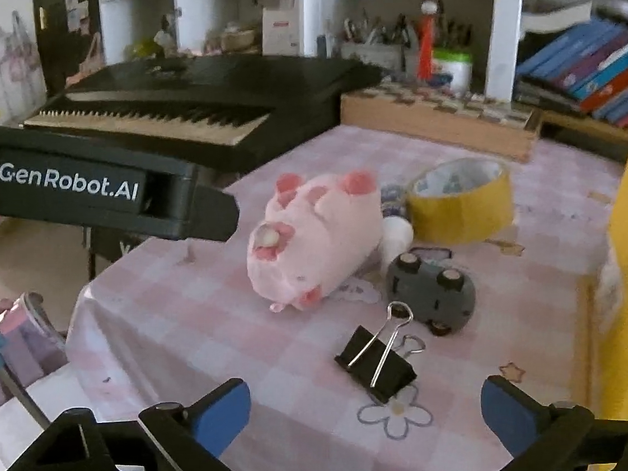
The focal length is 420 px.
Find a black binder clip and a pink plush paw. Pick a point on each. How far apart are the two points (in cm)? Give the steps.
Black binder clip: at (373, 364), depth ≈ 23.1 cm
Pink plush paw: at (358, 182), depth ≈ 27.0 cm
Offset across the image ≈ 11.2 cm
Depth offset = 27.0 − 23.1 = 3.9 cm
Total distance = √(offset across the image² + depth offset²) = √(11.2² + 3.9²) = 11.9 cm
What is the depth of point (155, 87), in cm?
71.8
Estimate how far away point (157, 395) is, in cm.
31.3
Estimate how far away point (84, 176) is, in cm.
7.2
